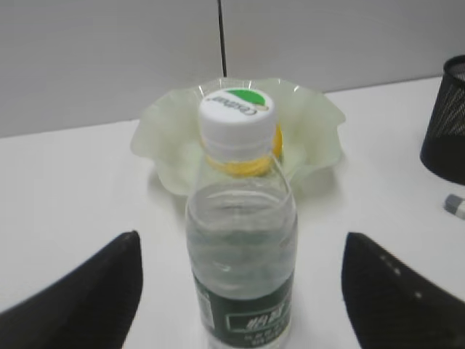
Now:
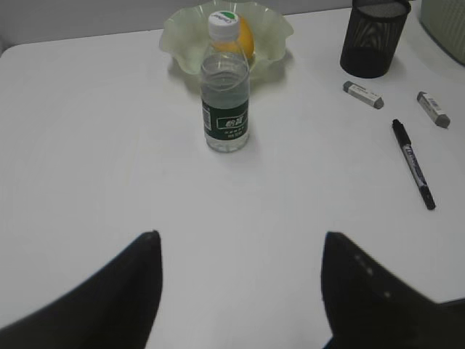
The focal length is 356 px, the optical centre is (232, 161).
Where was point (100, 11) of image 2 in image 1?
[58, 99]
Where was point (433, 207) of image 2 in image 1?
out of view
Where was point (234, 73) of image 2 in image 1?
[262, 225]
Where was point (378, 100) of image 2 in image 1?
out of view
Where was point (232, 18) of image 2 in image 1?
[259, 104]
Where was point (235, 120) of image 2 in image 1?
[267, 315]
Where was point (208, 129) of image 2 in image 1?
[210, 326]
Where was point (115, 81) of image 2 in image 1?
[62, 204]
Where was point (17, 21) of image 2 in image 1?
out of view
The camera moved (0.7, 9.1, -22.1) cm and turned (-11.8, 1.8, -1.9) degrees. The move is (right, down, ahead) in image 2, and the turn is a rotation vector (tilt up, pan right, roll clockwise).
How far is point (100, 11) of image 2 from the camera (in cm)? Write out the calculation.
Match in image 1: (58, 99)
Lens distortion: small
Without the rotation = (58, 99) rotated by (11.8, -1.8, 1.9) degrees = (36, 11)
Parallax in x = 36 - 100 = -64 px
Pixels from centre = 36 - 232 = -196 px
Depth = (focal length × move right - pixels from centre × move ahead) / parallax = (356 × 0.7 - (-196) × (-22.1)) / (-64) = (249.2 - 4331.6) / (-64) = -4082.4 / (-64) = 63.8 cm
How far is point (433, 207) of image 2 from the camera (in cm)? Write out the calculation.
Match in image 1: out of view, so can't triangulate
Depth ≈ 40.4 cm
